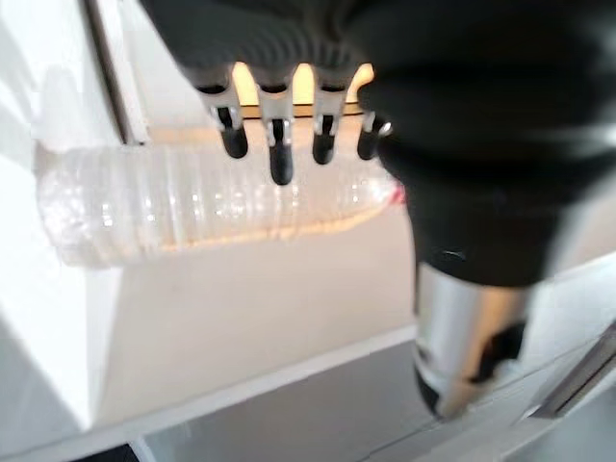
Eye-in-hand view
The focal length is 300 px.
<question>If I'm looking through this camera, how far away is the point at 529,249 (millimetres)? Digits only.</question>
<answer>61</answer>
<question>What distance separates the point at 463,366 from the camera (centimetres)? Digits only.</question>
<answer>8.2</answer>
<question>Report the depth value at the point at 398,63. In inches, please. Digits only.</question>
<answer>2.1</answer>
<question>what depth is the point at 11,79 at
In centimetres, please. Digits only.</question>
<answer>10.7</answer>
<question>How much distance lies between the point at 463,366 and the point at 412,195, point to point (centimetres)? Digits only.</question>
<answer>5.0</answer>
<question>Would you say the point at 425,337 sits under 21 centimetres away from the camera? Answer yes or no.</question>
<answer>yes</answer>
